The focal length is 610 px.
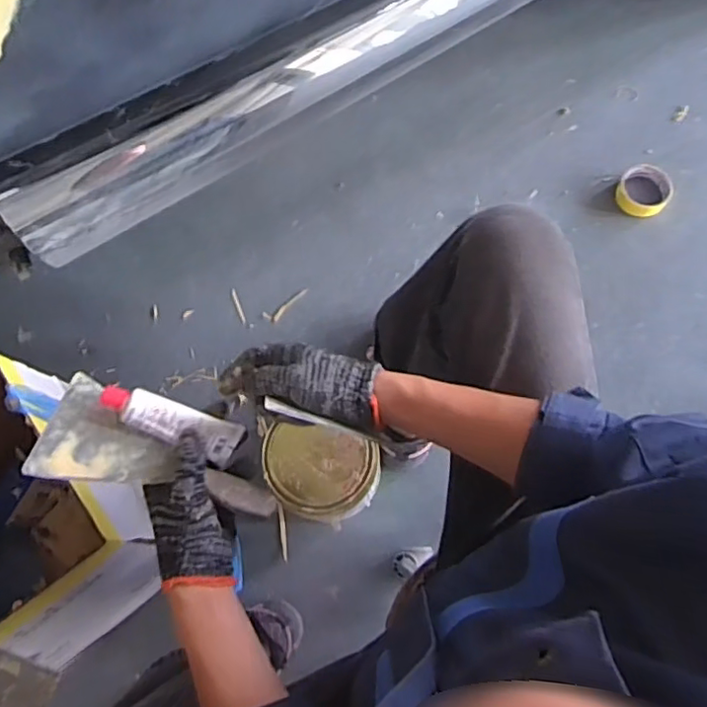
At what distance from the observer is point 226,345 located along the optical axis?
1066mm

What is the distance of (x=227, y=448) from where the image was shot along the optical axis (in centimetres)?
56.8

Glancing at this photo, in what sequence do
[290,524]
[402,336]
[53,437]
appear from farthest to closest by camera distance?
[290,524] > [402,336] > [53,437]

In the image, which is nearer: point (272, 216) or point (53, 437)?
point (53, 437)

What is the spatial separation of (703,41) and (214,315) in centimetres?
111.1

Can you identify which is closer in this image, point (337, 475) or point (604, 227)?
point (337, 475)

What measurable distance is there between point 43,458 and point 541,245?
47.0 centimetres

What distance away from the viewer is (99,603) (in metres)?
0.858

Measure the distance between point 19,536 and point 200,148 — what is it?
629mm

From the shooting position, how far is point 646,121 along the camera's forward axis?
46.25 inches

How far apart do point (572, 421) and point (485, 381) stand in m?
0.105

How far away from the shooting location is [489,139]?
1.167m

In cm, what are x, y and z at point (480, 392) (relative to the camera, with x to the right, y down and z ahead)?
(10.9, 3.3, 52.2)

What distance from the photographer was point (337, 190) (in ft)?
3.725

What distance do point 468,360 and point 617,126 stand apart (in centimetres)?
82.3

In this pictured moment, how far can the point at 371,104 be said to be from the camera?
1179 mm

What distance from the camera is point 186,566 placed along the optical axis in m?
0.517

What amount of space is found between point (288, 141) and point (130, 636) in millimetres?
891

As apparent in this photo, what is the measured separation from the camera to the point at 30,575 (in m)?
0.903

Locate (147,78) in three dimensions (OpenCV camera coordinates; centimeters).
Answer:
(-18.2, -24.3, 53.9)

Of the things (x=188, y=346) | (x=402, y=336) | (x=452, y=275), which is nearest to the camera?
(x=452, y=275)

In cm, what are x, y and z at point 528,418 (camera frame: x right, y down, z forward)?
(14.4, 5.3, 50.0)

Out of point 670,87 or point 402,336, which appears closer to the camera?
point 402,336
